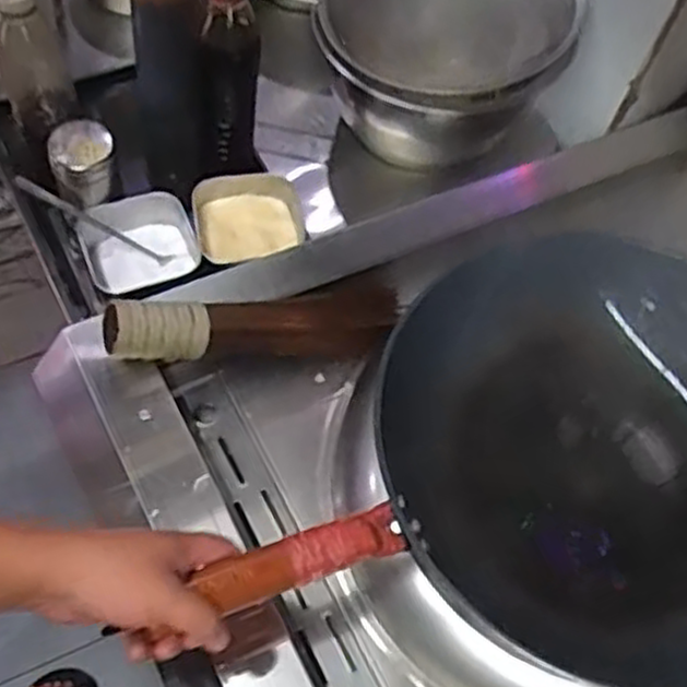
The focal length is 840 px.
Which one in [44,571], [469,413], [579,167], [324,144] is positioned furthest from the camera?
[324,144]

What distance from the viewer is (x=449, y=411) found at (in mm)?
667

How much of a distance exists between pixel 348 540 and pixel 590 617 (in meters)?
0.205

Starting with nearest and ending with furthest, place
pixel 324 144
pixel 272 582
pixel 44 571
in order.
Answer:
pixel 44 571
pixel 272 582
pixel 324 144

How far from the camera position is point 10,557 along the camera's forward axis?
0.444m

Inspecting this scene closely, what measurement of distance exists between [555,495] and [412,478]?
0.129 metres

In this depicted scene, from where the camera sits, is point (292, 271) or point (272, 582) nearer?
point (272, 582)

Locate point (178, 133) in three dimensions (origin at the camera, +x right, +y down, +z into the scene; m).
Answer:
(-0.175, -0.215, 0.905)

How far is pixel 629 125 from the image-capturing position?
0.941 m

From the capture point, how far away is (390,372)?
0.646m

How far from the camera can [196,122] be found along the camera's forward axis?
2.927ft

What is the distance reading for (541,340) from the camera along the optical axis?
78.7cm

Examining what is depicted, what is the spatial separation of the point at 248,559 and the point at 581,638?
0.262m

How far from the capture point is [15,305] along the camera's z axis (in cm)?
165.2

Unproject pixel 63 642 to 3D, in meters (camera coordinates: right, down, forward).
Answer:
(-0.470, 0.502, 1.331)

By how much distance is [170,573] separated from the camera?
1.599ft

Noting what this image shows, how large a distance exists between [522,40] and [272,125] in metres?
0.280

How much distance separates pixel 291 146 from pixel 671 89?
0.398 metres

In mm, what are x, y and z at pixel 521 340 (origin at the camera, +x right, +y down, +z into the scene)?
(156, 0, 770)

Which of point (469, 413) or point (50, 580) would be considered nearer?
point (50, 580)

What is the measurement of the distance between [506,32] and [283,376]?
441mm

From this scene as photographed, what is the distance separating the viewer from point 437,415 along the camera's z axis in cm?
65.9

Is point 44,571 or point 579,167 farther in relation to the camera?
point 579,167
